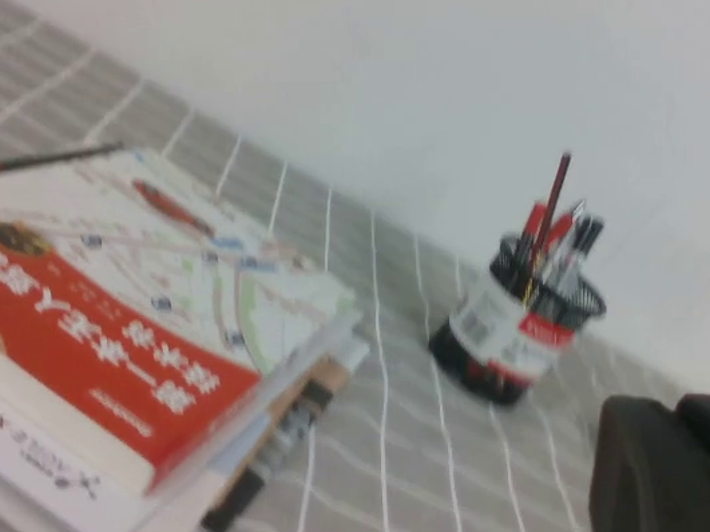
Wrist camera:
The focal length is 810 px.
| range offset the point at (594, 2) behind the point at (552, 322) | 15.0 cm |
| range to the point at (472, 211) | 78.7 cm |
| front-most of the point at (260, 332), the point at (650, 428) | the point at (650, 428) |
